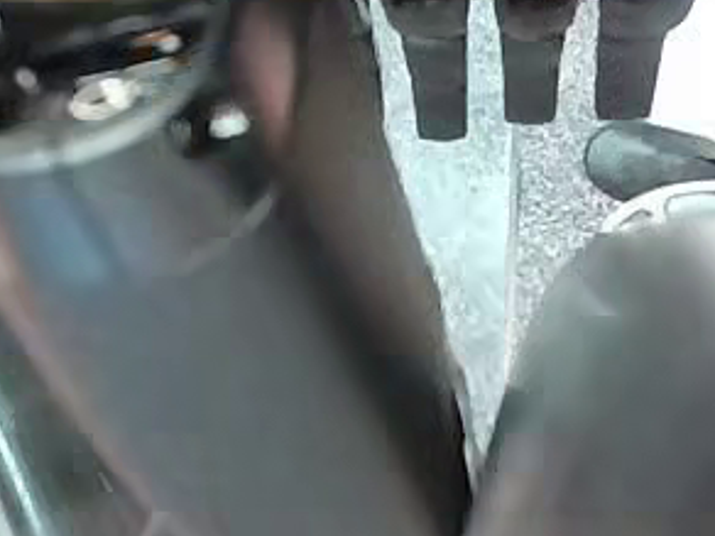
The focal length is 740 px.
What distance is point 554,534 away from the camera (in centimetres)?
8.2

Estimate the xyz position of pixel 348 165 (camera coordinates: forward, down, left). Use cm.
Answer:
(5.9, -0.8, 0.1)

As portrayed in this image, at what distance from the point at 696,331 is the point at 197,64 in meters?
0.080

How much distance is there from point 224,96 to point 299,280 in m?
0.015

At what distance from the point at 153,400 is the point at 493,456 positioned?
49mm

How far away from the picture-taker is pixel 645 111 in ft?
0.447

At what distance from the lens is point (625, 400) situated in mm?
92

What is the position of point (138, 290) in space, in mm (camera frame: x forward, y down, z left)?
(54, 1, 15)

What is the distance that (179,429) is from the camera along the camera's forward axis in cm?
6.3

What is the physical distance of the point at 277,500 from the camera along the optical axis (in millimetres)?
70

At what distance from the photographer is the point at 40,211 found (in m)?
0.051

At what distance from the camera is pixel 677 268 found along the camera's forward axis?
111 mm

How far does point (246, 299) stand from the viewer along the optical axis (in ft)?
0.182

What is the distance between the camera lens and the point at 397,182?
7.3cm

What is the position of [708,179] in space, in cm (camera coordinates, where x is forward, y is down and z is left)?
(15.3, -1.9, -7.8)

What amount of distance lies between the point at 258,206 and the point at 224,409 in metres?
0.019

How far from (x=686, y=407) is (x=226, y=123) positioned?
0.226 ft
